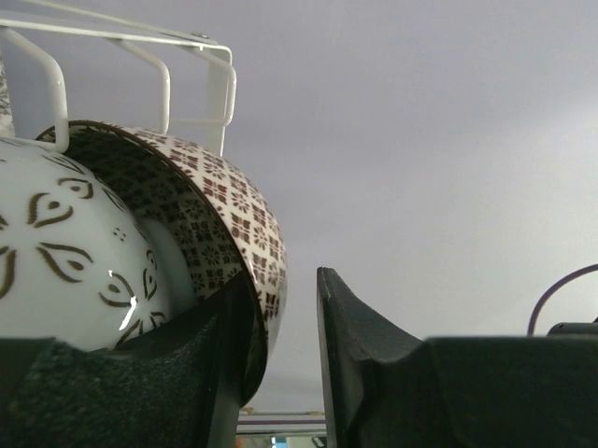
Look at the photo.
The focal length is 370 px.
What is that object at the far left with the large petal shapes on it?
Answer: It's a white bowl decorated with brown petal shapes.
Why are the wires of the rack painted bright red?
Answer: They aren't red; they're white.
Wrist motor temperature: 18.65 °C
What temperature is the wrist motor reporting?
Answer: 18.65 °C
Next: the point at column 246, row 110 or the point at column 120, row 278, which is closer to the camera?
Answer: The point at column 120, row 278
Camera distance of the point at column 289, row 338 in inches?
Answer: Approx. 25.1 inches
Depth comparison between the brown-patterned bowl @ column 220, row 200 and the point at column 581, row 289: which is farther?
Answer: The point at column 581, row 289
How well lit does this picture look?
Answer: Rather dim, with a dark foreground.
